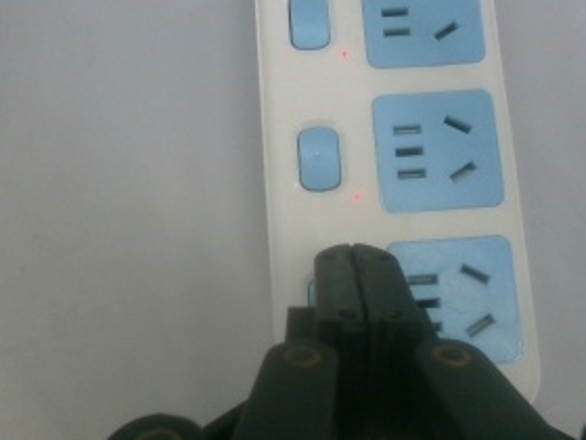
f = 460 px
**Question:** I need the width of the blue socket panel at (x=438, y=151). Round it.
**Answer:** 3 cm.

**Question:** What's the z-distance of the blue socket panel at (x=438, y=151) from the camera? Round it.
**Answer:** 13 cm.

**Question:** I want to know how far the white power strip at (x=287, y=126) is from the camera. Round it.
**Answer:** 13 cm.

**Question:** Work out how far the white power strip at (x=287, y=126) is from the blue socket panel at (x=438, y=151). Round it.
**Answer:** 4 cm.

